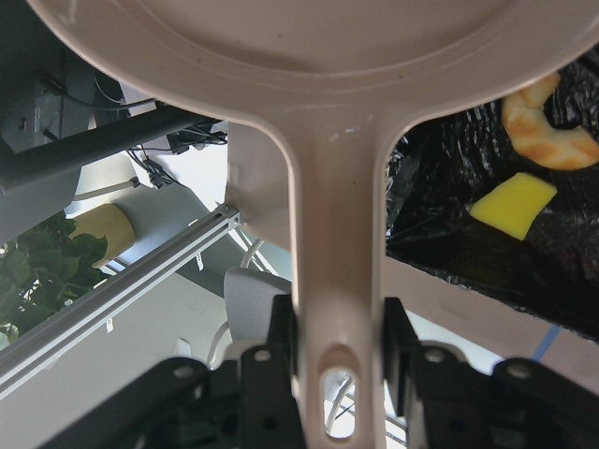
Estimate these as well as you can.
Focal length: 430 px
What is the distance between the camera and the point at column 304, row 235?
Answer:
0.136 m
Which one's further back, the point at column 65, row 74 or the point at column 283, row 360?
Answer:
the point at column 65, row 74
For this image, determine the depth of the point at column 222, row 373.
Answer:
0.108 m
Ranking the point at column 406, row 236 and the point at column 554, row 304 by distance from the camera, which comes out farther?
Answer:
the point at column 406, row 236
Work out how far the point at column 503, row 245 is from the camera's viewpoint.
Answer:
0.432 m
